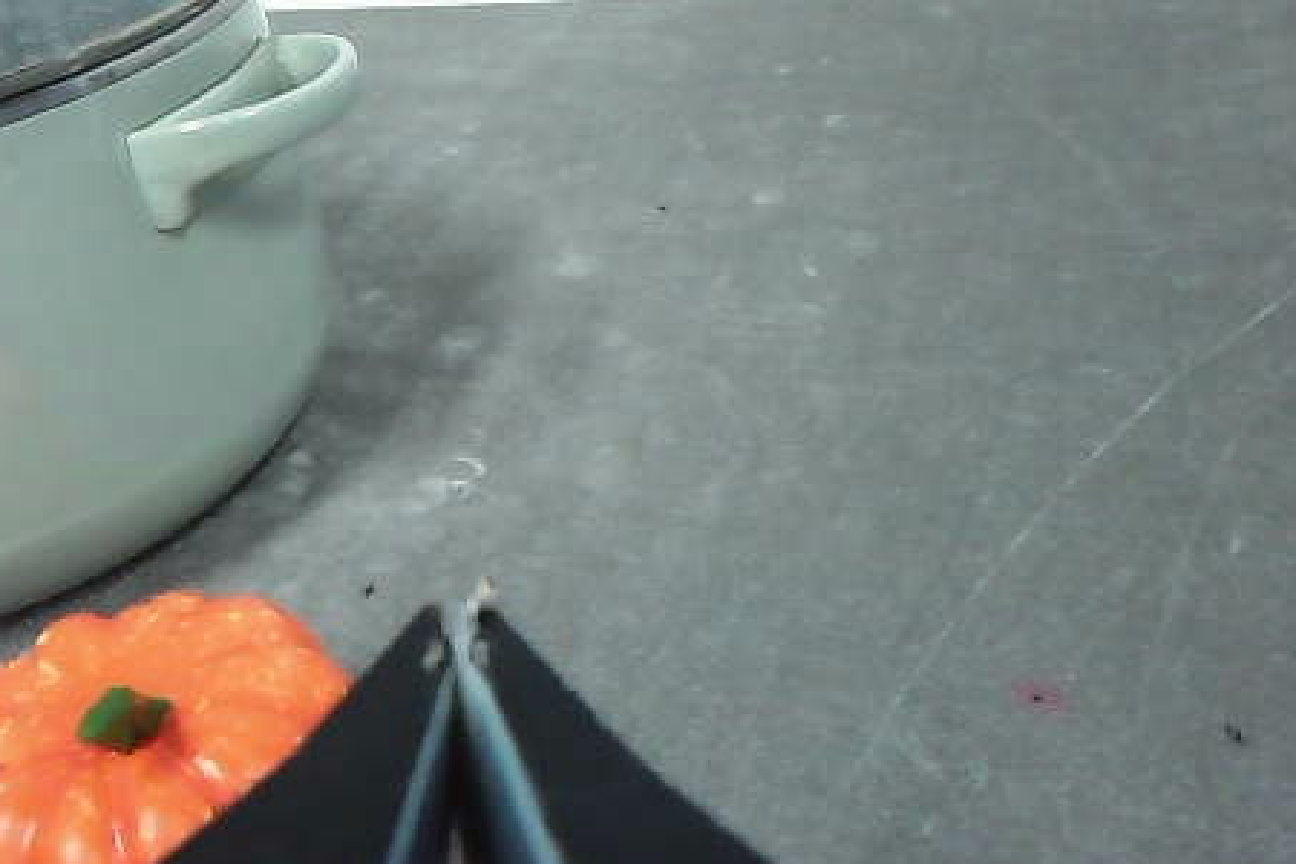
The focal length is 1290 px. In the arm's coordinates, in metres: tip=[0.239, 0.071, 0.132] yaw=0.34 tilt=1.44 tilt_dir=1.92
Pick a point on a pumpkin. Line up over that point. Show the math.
Pumpkin: pixel (125, 732)
Spot straight below the gripper: below the image
Offset right in the image ≈ -0.063 m
Offset up in the image ≈ 0.065 m
Image right, in the arm's axes = (cos(yaw), sin(yaw)) = (cos(0.34), sin(0.34)) = (0.943, 0.333)
Image up, in the arm's axes = (-sin(yaw), cos(yaw)) = (-0.333, 0.943)
Move = offset right * image right + offset up * image up = -0.063 * (0.943, 0.333) + 0.065 * (-0.333, 0.943) = (-0.081, 0.040) m
Target = tip + move = (0.239, 0.071) + (-0.081, 0.040) = (0.158, 0.111) m
Distance to move = sqrt((-0.081)^2 + 0.040^2) = 0.090 m
Lined up before moving (within 0.02 m)? 0.090 >= 0.02, so no
